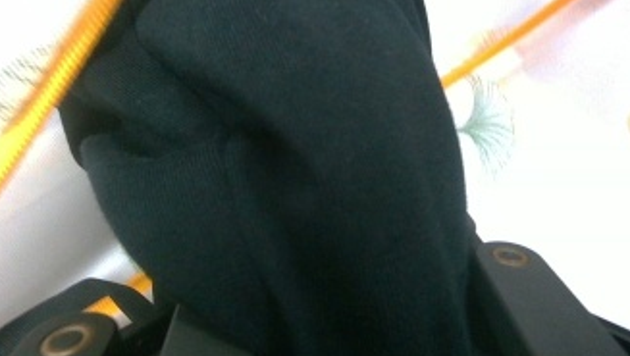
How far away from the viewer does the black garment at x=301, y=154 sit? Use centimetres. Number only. 5.8
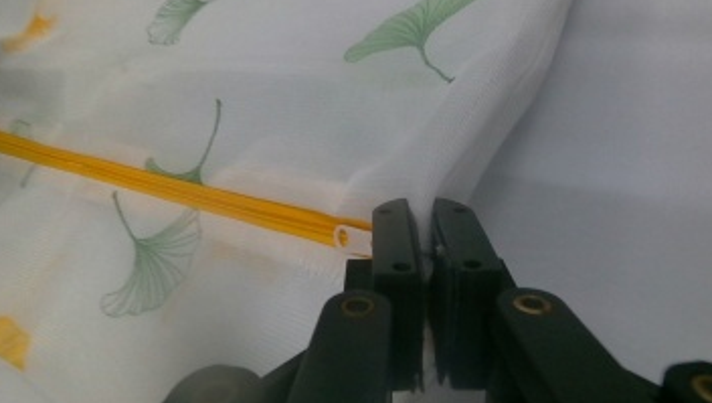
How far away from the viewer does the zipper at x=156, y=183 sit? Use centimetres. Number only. 19.7
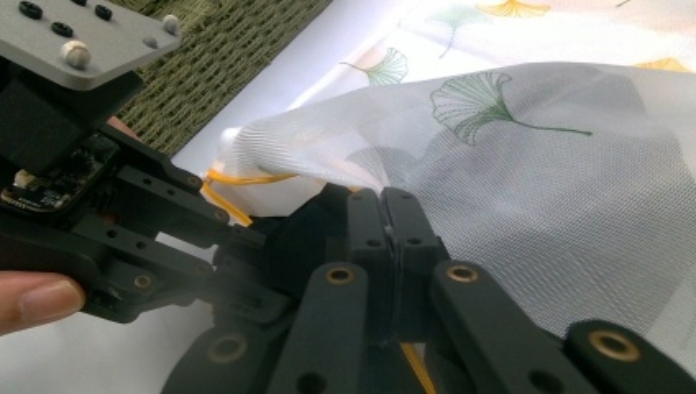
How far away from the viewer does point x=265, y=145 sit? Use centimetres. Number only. 19.9
